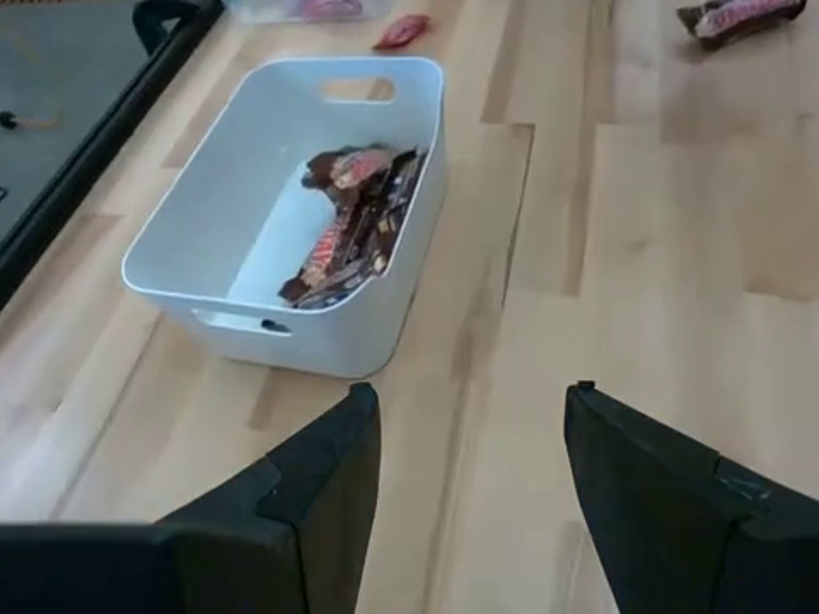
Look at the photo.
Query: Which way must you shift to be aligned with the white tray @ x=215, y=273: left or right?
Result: left
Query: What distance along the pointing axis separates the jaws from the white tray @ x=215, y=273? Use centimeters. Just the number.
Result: 24.4
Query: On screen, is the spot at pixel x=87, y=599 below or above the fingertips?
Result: below
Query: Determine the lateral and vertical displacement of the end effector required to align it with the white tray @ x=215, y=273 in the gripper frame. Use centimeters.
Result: left: 14.5 / down: 4.2
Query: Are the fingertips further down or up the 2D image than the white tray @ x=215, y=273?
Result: down
